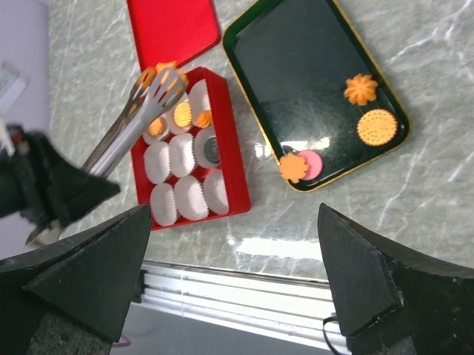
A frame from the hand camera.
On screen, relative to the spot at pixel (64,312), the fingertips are higher.
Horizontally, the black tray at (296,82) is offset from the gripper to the right.
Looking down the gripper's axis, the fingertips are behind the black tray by 32.1 cm.
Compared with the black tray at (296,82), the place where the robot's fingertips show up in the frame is lower.
